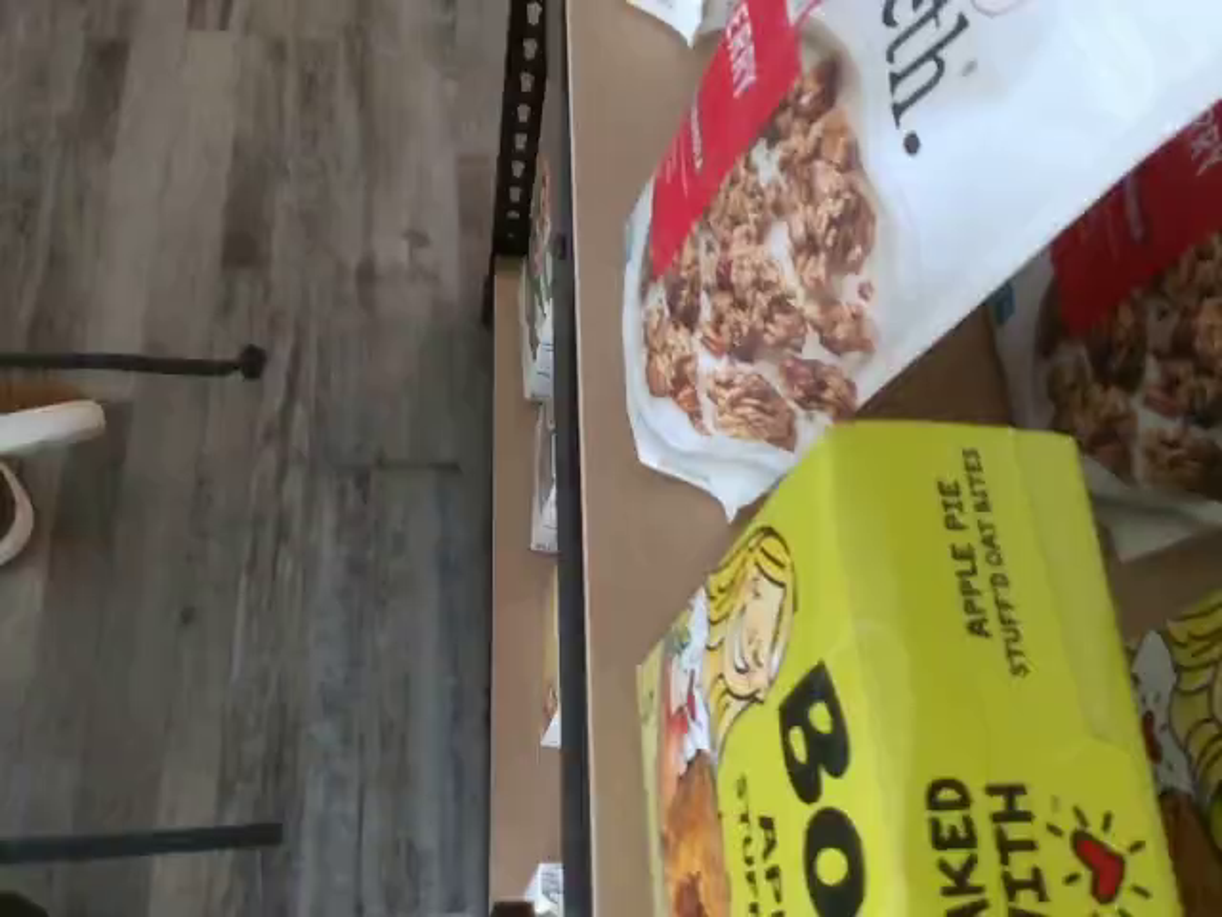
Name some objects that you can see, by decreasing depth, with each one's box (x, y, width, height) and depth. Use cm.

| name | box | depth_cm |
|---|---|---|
| white granola bag | [991, 103, 231, 432] | 34.6 |
| white granola bag | [622, 0, 600, 516] | 26.1 |
| yellow snack box | [638, 424, 542, 493] | 18.3 |

